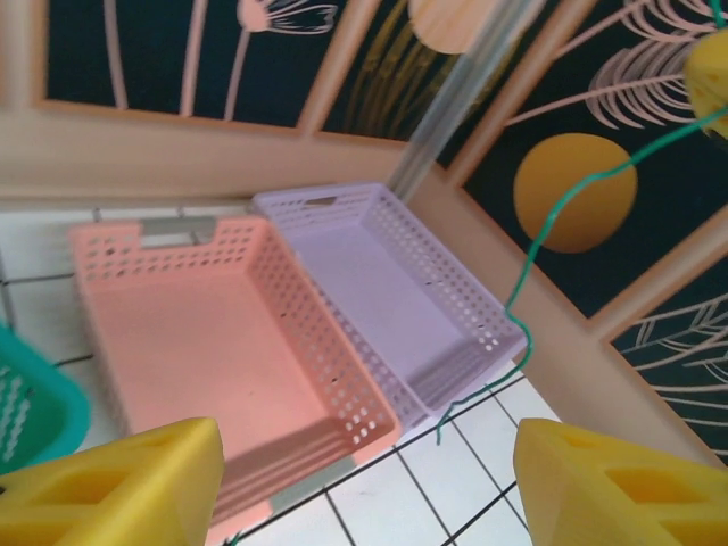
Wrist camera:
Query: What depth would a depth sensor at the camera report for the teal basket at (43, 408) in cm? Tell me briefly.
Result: 28.4 cm, roughly.
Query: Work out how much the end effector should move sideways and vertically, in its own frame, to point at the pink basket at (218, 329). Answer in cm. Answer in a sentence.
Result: You'd move 15.9 cm left and 19.7 cm down.
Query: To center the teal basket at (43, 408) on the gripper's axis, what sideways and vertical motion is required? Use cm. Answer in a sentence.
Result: It's 20.5 cm left and 13.0 cm down.
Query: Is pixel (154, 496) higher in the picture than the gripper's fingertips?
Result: No.
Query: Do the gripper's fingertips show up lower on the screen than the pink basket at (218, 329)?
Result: Yes.
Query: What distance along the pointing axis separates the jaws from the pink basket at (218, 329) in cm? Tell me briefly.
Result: 34.2 cm along the approach axis.
